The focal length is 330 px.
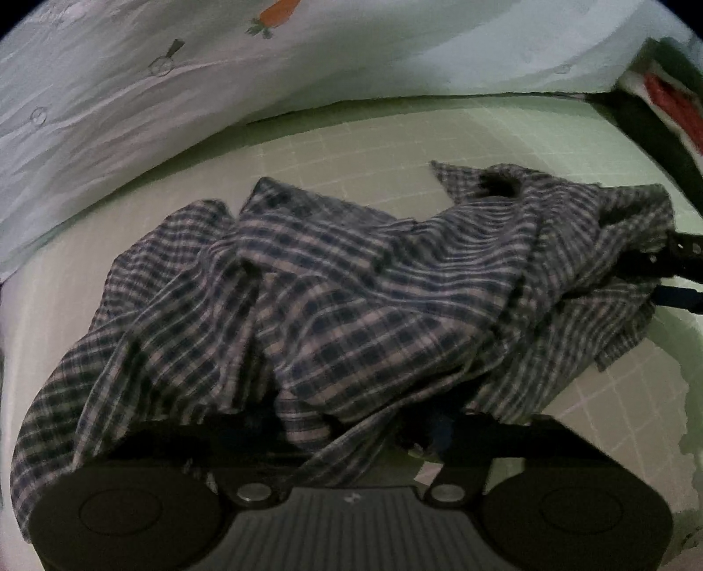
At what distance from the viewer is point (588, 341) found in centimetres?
20.8

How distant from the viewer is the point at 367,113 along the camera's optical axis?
1.317ft

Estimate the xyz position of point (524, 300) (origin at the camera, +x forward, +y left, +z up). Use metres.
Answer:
(0.174, -0.099, 0.012)

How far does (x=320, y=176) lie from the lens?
1.102ft

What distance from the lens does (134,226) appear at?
0.331 meters

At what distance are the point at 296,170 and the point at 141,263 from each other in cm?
20.3

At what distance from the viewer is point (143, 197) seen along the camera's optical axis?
0.357m

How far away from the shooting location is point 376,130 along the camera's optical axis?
37.7 cm

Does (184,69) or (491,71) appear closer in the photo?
(184,69)

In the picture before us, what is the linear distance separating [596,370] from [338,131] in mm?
401

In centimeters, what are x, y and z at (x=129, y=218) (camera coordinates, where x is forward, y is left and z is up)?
(34.1, 29.4, 13.4)

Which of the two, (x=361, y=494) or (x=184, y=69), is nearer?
(x=361, y=494)

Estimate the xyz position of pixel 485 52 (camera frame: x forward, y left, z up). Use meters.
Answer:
(0.331, -0.192, 0.393)

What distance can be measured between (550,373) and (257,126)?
18.63 inches

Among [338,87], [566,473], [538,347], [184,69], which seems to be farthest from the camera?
[338,87]

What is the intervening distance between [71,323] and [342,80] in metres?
0.461

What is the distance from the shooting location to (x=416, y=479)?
0.181 metres

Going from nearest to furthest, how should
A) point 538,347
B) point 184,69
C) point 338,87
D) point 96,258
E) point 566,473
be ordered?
1. point 566,473
2. point 538,347
3. point 184,69
4. point 96,258
5. point 338,87

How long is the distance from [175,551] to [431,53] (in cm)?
53.2

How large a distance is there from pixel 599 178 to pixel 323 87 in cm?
40.3

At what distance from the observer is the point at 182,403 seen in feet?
0.607

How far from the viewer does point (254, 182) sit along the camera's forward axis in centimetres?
34.1

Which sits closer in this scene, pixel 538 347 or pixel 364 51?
pixel 538 347
